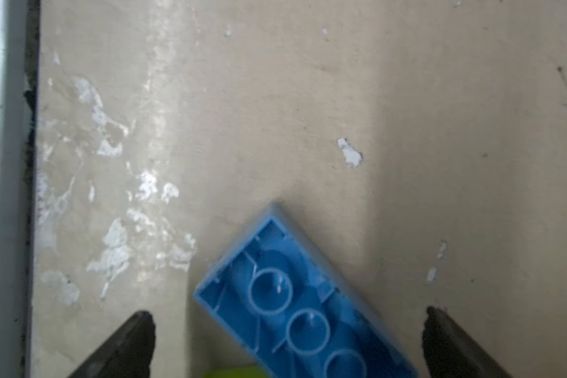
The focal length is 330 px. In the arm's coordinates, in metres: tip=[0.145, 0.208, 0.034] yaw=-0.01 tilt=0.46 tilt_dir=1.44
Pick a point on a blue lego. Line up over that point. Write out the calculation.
Blue lego: pixel (275, 294)
Where the gripper would land: (284, 329)
Gap right in the picture: about -0.002 m
Gap up in the picture: about 0.008 m
Picture right, in the arm's axes = (cos(yaw), sin(yaw)) = (cos(-0.01), sin(-0.01)) = (1.000, -0.010)
Picture up, in the arm's axes = (-sin(yaw), cos(yaw)) = (0.010, 1.000)
Move = gap right * picture right + gap up * picture up = -0.002 * (1.000, -0.010) + 0.008 * (0.010, 1.000) = (-0.002, 0.008) m
Goal = tip + move = (0.145, 0.208) + (-0.002, 0.008) = (0.143, 0.216) m
Distance to move = sqrt((-0.002)^2 + 0.008^2) = 0.008 m
Lined up already (within 0.02 m)? 0.008 < 0.02, so yes
